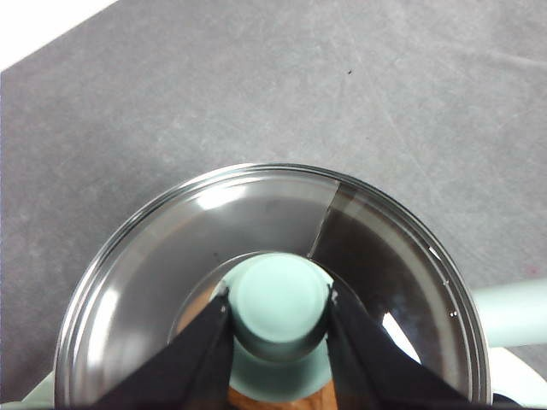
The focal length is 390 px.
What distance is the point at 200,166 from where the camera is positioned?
1.175ft

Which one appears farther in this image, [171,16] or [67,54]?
[171,16]

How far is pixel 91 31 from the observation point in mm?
442

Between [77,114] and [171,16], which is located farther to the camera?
[171,16]

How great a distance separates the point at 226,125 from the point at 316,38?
16.0cm

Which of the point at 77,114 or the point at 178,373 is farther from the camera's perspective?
the point at 77,114

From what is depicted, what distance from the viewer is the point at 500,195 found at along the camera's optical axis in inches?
13.90

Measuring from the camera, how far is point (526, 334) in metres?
0.182

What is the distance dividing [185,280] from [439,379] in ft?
0.412

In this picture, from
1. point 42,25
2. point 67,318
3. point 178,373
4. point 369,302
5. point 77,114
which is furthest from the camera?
point 42,25

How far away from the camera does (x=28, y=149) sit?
0.363 m

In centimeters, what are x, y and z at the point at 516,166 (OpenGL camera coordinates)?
(22.3, 3.7, -36.8)

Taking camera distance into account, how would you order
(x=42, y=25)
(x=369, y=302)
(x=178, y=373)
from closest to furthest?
(x=178, y=373), (x=369, y=302), (x=42, y=25)

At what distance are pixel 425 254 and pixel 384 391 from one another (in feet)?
0.349

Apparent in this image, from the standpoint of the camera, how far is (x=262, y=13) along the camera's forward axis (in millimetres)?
464

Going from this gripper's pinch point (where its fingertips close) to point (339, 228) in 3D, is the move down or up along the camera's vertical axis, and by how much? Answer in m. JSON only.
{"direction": "up", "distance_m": 0.019}

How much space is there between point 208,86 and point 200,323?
13.77 inches

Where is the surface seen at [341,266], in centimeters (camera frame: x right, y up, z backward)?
(2.9, -2.9, -18.3)

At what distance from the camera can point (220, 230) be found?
0.597 feet

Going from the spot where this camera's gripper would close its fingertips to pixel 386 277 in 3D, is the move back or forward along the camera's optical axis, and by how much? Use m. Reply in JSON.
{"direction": "forward", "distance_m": 0.048}

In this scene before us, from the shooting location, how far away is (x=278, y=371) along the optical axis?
115 millimetres

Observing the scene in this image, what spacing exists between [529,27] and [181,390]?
22.12 inches

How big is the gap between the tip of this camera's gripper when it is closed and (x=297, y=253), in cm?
6.6

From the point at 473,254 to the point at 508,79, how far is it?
22.0 centimetres

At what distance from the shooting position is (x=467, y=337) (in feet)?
0.495

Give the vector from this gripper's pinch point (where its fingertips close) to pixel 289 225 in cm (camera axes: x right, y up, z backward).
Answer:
(0.3, 2.0, -6.3)

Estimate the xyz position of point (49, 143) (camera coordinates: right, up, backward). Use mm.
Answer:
(-217, 58, -366)
